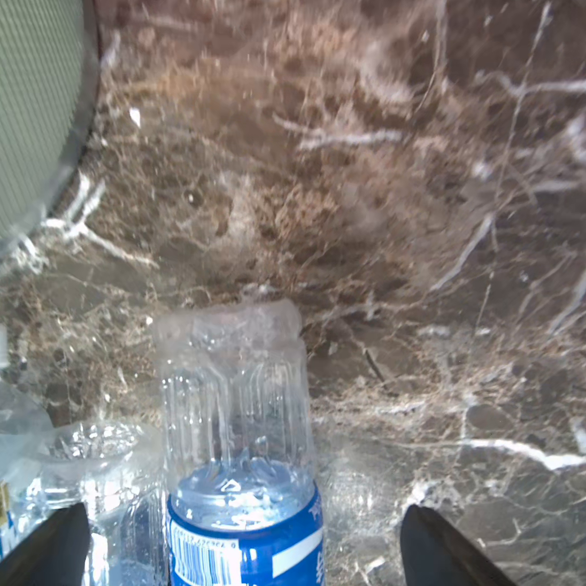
The up/down move of the end effector in its own frame that lines it up with the white barcode label near [208, 559] is 39 millimeters down.
The blue-labelled bottle near [244, 501] lies roughly 38 millimeters from the fingertips.
Lining my fingers up with the white barcode label near [208, 559] takes a sideways move of 10 millimeters to the left.
